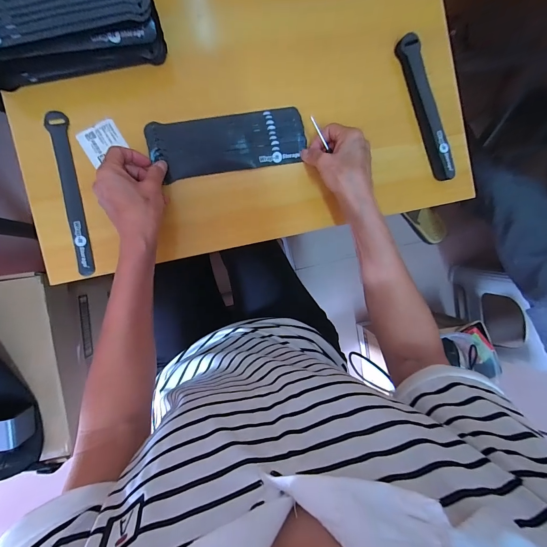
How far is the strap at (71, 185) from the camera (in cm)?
36.3
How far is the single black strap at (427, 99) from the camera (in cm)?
40.9
